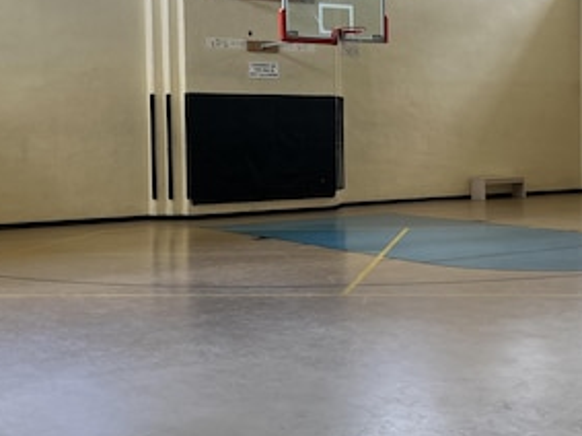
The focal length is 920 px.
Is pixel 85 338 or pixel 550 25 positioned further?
pixel 550 25

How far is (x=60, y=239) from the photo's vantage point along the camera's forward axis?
36.6 feet

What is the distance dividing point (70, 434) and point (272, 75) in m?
10.9

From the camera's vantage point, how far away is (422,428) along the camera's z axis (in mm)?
3553

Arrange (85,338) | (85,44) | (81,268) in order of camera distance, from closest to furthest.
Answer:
(85,338), (81,268), (85,44)

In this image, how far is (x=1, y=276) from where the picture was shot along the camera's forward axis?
822 cm

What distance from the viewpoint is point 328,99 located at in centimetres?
1462

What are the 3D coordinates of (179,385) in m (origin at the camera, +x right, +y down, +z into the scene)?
(-0.50, 0.77, 4.36)

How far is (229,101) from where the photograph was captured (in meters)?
13.8

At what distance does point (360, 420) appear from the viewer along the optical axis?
3.69 m

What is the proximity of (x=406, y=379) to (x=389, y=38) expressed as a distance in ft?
38.3

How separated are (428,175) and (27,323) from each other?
35.1 feet

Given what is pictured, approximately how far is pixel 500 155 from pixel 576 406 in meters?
13.1

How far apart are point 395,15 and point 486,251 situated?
737cm

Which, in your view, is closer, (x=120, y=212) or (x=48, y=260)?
(x=48, y=260)

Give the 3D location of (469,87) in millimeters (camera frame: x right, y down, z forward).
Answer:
(3201, -2334, 16064)

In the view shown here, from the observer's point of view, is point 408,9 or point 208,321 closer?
point 208,321

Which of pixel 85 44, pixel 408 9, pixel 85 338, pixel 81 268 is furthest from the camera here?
pixel 408 9

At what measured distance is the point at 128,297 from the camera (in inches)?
271

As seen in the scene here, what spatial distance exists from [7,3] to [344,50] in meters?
5.25

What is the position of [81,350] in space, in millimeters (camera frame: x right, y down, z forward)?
(-1131, 717, 5181)

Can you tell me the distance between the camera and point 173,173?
1356cm

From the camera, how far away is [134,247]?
10041 millimetres
